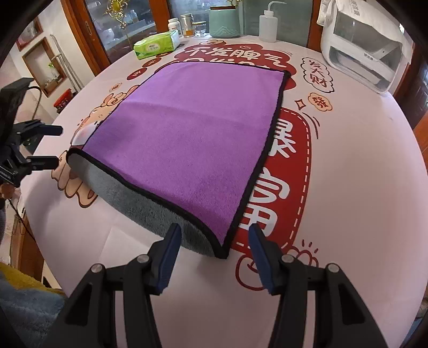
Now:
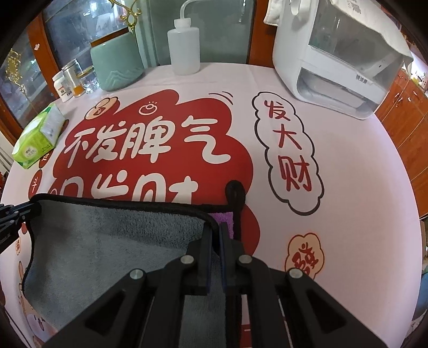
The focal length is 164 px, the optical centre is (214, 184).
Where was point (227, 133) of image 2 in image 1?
[286, 62]
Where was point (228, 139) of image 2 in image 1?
[286, 63]
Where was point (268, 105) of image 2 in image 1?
[311, 62]
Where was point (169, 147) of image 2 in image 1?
[257, 58]
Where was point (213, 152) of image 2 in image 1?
[278, 64]
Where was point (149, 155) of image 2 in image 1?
[246, 58]
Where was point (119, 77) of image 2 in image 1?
[226, 31]
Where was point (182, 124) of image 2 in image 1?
[264, 54]
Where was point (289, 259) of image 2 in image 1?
[310, 97]
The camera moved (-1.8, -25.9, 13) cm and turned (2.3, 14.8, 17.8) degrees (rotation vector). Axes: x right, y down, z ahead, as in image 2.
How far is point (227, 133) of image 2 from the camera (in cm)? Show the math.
Match in image 1: (286, 62)
Lens distortion: too large to triangulate
Estimated depth ≈ 20.7 cm
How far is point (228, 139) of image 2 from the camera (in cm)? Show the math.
Match in image 1: (286, 63)
Lens distortion: too large to triangulate
Estimated depth ≈ 20.2 cm
